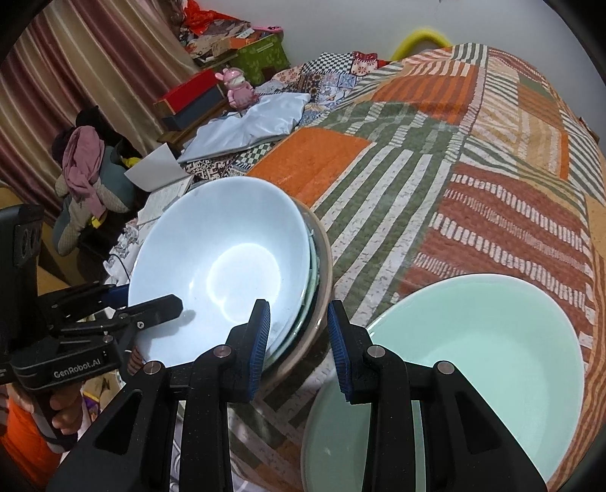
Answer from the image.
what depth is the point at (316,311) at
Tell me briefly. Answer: The z-distance from the camera to the point at (316,311) is 11.4 cm.
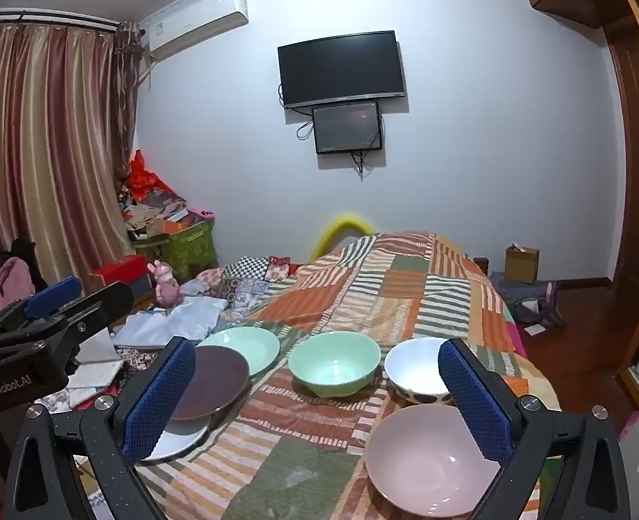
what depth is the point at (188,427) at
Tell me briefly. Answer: The z-distance from the camera to the point at (188,427) is 35.2 cm.
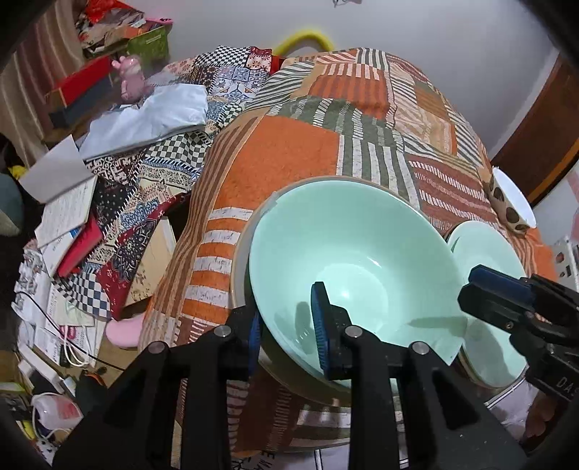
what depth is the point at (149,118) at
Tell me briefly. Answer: The z-distance from the camera to the point at (149,118) is 44.6 cm.
